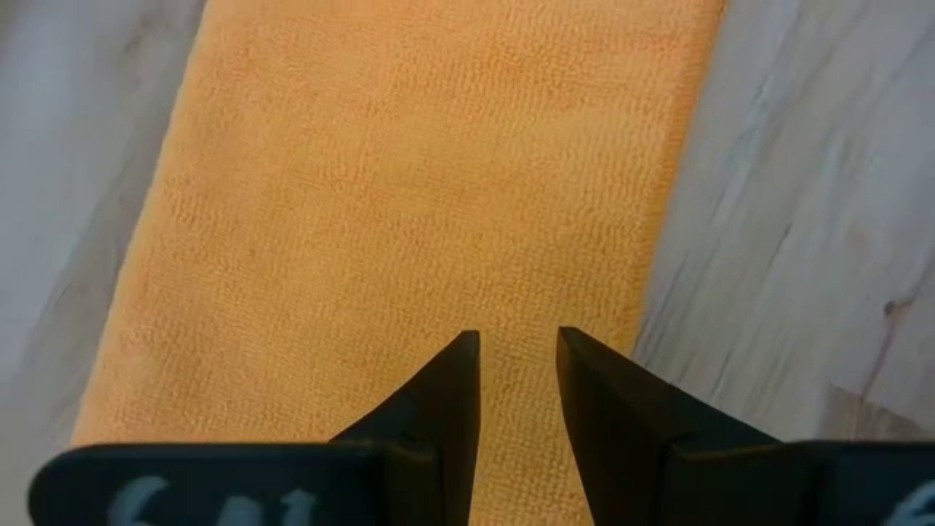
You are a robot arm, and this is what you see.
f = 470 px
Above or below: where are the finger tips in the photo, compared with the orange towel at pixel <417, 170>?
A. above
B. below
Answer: B
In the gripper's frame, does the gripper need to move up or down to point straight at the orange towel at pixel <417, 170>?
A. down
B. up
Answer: B
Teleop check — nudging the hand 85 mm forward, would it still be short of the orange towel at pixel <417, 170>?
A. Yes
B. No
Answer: B
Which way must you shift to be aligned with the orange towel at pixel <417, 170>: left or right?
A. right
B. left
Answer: B
